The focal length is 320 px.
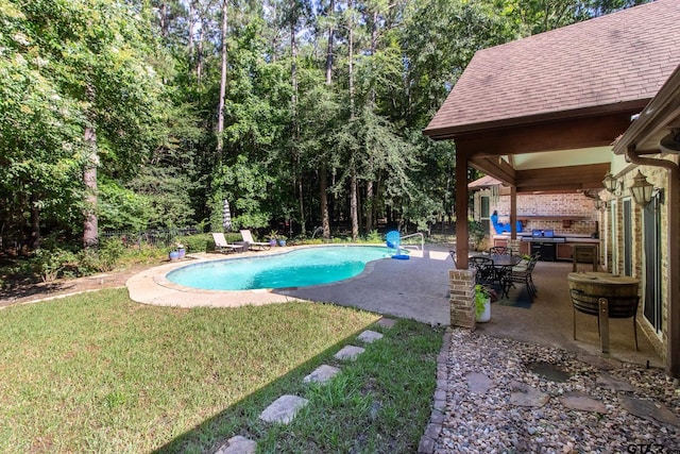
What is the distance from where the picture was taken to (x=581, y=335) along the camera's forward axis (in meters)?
4.27

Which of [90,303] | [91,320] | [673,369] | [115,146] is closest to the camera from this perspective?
[673,369]

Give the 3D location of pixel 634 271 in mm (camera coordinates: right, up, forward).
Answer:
(4523, -685, 4887)

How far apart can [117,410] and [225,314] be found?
2570mm

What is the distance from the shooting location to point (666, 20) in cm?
458

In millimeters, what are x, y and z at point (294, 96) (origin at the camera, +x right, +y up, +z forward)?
(-2514, 7275, 17734)

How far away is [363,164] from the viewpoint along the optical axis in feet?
51.6

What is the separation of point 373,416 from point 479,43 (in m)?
20.2

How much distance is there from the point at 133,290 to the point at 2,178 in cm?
330

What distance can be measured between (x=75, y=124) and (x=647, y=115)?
924 cm

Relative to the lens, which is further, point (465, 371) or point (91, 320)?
point (91, 320)

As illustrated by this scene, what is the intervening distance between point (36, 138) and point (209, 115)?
14435 millimetres

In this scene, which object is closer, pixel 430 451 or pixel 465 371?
pixel 430 451

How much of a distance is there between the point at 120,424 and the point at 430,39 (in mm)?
20175

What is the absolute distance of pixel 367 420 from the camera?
2504mm

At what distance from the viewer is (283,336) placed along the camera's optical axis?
4242mm

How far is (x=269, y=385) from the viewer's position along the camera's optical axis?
3020mm

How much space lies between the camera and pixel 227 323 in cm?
476

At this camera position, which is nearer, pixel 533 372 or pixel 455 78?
pixel 533 372

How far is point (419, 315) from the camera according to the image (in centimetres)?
519

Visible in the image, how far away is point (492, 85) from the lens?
486cm

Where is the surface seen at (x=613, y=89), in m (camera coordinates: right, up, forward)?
(3.02, 1.51, 3.52)

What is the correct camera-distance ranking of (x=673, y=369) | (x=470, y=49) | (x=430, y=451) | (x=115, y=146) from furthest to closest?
1. (x=470, y=49)
2. (x=115, y=146)
3. (x=673, y=369)
4. (x=430, y=451)
